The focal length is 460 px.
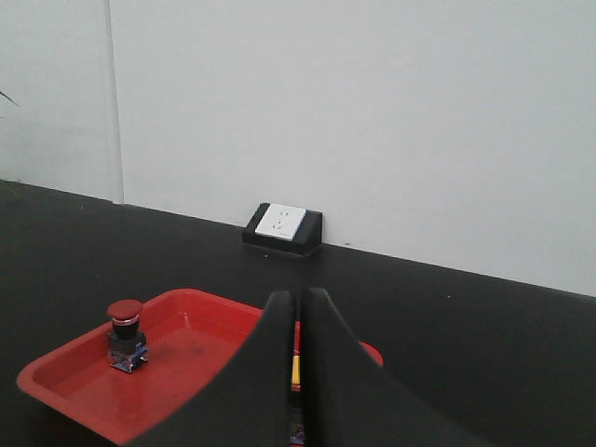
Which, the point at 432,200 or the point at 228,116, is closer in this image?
the point at 432,200

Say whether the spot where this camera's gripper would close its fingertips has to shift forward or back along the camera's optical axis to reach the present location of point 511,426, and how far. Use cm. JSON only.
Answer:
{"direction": "forward", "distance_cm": 36.0}

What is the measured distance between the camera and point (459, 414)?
496 mm

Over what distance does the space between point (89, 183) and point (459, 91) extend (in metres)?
0.967

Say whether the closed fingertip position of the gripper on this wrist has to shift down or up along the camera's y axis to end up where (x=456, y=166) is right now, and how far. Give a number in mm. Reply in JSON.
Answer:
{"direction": "up", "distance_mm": 105}

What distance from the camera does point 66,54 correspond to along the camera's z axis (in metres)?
1.170

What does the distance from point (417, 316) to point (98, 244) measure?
0.630 metres

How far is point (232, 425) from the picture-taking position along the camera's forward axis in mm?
63

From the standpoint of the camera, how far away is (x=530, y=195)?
78.9 centimetres

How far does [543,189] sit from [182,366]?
2.080 feet

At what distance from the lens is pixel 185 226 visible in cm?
105.4

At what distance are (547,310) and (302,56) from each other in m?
0.623

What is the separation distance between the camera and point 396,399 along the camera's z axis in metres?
0.071

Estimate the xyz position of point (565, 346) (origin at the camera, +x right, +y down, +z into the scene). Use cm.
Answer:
(36.5, 18.9, 63.2)

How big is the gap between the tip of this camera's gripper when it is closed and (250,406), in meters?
0.053

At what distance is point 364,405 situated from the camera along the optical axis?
0.069 meters

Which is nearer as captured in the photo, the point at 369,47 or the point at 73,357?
the point at 73,357

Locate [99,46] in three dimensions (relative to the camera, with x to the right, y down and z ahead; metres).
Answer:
(-0.475, -0.390, 1.116)

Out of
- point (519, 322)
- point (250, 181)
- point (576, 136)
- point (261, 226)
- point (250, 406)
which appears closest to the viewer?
point (250, 406)

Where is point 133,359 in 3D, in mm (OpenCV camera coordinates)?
(-188, 175, 534)

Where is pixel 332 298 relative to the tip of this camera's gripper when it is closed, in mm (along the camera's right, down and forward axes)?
(57, 115, 620)

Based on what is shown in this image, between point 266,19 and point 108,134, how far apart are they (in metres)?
0.528

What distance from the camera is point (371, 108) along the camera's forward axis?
2.858ft

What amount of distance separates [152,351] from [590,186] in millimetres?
708

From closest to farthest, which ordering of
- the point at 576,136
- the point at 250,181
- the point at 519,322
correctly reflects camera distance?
the point at 519,322
the point at 576,136
the point at 250,181

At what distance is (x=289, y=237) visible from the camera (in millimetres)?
920

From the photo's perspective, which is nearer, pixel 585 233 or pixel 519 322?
pixel 519 322
